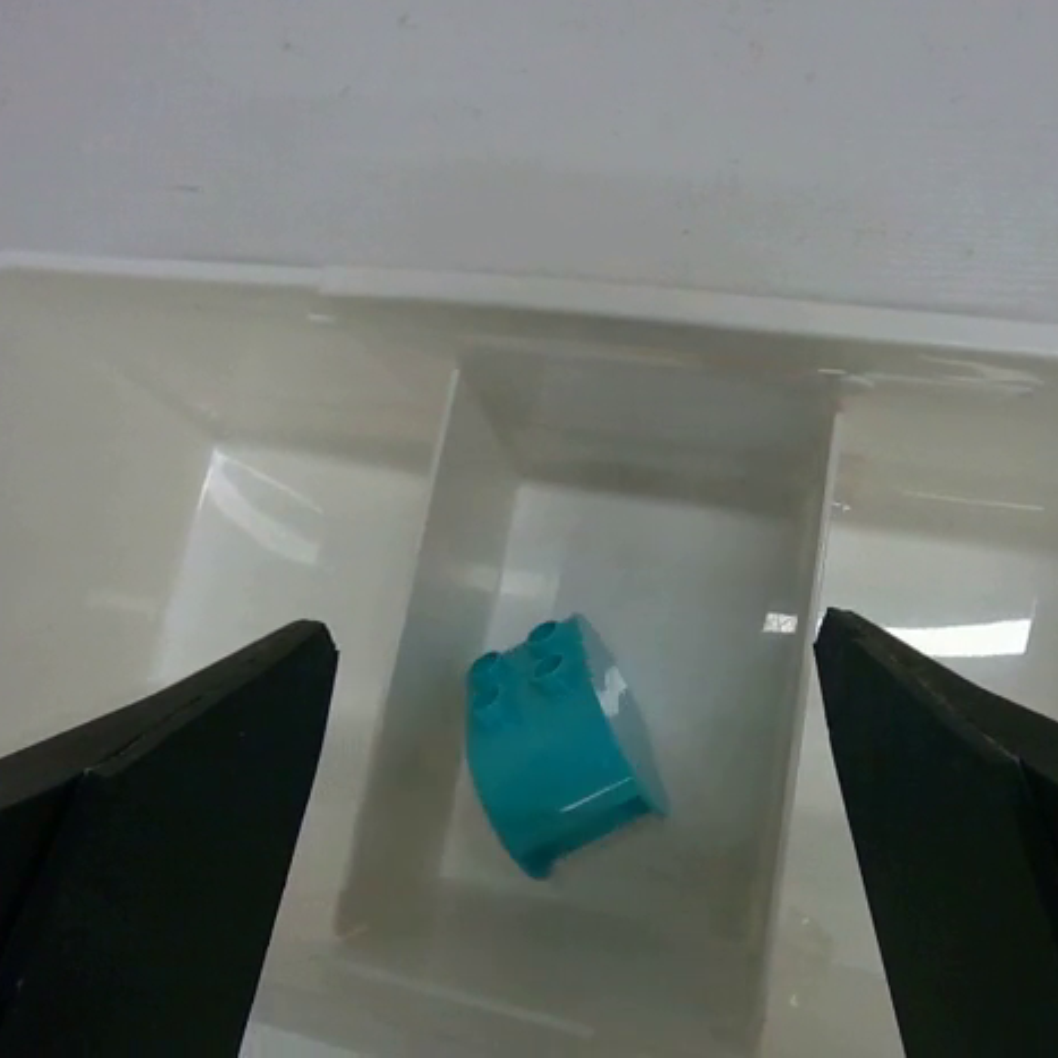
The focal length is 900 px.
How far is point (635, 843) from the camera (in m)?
0.238
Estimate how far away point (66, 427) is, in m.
0.234
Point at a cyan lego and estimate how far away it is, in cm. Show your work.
Pixel: (562, 764)
Edges: (506, 653), (602, 835)
Size in the image = √((602 − 506)² + (835 − 653)²) = 206 px
Real size ≈ 4.8 cm
Distance = focal length × real size ÷ size in the image = 900 × 4.8 ÷ 206 = 21.0 cm
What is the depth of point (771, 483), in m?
0.244
